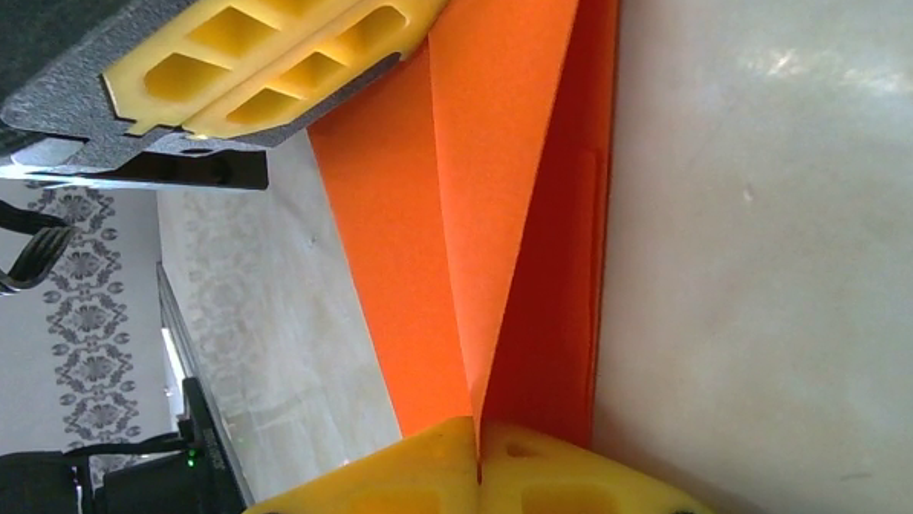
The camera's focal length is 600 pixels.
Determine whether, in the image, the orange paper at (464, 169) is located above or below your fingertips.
Above.
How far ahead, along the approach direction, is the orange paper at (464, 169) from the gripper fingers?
About 1.8 centimeters.
